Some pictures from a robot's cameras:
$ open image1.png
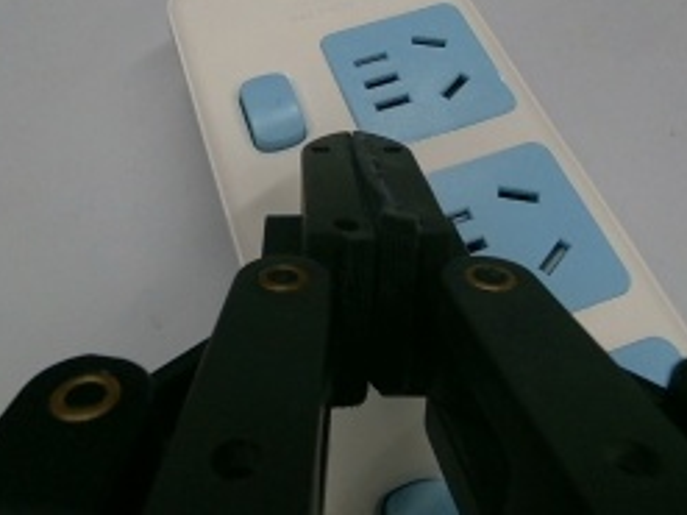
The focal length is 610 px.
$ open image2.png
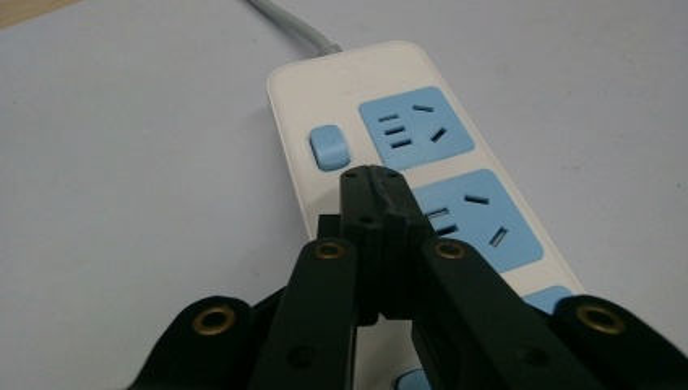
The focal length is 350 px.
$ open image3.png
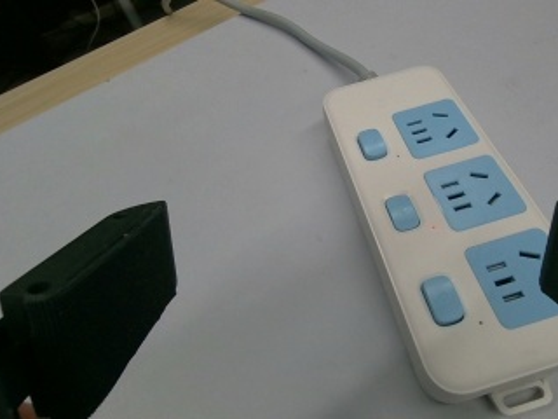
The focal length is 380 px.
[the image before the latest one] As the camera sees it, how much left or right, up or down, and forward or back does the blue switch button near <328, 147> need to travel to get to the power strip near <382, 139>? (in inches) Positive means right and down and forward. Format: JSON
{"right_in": 0.8, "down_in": -0.1, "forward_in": 0.1}
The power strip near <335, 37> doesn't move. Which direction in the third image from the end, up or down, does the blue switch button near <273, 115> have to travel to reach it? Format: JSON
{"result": "up"}
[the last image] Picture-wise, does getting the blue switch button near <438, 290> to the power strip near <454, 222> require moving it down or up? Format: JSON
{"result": "up"}
